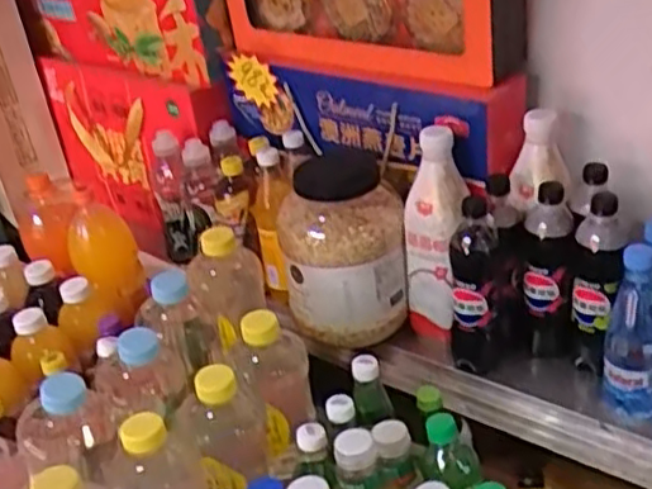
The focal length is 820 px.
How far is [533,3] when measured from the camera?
1037 mm

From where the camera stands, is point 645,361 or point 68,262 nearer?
point 645,361

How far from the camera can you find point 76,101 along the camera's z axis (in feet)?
5.759

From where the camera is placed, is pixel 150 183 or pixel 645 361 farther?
pixel 150 183

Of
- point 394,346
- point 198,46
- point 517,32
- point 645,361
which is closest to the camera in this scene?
point 645,361

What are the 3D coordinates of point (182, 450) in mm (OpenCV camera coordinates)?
(-146, 211, 845)

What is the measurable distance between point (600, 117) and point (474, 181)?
180 millimetres

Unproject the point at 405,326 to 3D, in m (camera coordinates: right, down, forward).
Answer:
(0.111, 0.114, 1.142)

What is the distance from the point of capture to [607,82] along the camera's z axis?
3.436ft

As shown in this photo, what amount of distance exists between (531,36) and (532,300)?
341 mm

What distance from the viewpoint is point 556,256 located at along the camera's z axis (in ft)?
3.263

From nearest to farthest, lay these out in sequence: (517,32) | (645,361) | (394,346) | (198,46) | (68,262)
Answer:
(645,361)
(517,32)
(394,346)
(198,46)
(68,262)

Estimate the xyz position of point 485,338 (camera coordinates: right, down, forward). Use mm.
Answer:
(207, 122, 1059)

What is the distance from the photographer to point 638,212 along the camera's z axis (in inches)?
40.97

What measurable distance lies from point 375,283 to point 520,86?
1.025 feet

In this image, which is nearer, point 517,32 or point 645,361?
point 645,361

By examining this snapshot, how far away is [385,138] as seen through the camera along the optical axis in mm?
1084

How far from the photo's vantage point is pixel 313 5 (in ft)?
4.046

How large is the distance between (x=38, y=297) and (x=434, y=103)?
27.80 inches

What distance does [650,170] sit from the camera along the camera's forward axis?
3.343ft

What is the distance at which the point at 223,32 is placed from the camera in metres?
1.218

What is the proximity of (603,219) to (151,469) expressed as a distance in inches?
22.40

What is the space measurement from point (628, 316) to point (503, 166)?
0.259 meters
